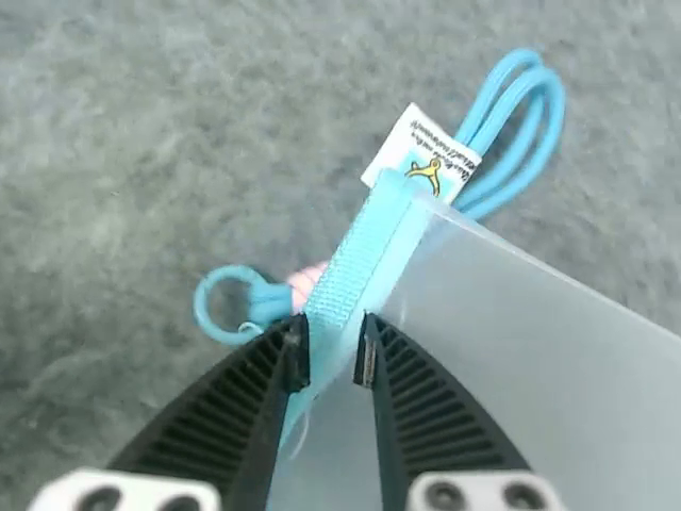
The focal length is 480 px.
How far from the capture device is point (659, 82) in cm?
19.5

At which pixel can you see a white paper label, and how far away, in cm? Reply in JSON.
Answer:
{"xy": [426, 160], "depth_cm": 15.6}

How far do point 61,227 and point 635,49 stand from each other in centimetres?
22.2

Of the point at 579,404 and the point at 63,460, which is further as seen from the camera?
the point at 579,404

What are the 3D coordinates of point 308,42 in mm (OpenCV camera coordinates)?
(-15, -75, 168)

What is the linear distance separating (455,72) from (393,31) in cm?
2.7

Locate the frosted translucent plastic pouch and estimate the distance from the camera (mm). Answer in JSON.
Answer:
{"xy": [512, 342], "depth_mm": 159}

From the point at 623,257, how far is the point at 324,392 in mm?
121

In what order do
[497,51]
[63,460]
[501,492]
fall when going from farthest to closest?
1. [497,51]
2. [63,460]
3. [501,492]

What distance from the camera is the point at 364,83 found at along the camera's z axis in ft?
0.556

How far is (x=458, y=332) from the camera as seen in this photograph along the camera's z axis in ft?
0.509

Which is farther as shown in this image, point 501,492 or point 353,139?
point 353,139

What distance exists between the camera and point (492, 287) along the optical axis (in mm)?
161

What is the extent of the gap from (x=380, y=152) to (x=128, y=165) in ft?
0.263

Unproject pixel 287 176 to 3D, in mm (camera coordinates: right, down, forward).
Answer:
(-21, -26, 159)

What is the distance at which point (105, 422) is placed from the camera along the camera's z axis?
13.8 cm

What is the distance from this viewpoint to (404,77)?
0.173 metres

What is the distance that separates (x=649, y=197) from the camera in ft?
0.607

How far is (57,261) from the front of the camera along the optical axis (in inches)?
5.60
